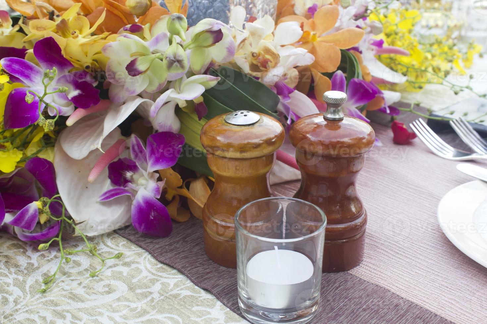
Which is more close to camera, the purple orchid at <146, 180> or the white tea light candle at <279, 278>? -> the white tea light candle
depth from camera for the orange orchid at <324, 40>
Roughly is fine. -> 51 centimeters
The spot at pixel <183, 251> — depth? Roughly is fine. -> 43 centimeters
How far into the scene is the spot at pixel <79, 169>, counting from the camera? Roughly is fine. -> 46 centimeters
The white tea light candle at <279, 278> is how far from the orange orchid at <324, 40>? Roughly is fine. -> 21 centimeters
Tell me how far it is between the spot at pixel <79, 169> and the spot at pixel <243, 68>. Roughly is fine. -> 13 centimeters
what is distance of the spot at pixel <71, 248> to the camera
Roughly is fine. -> 44 centimeters
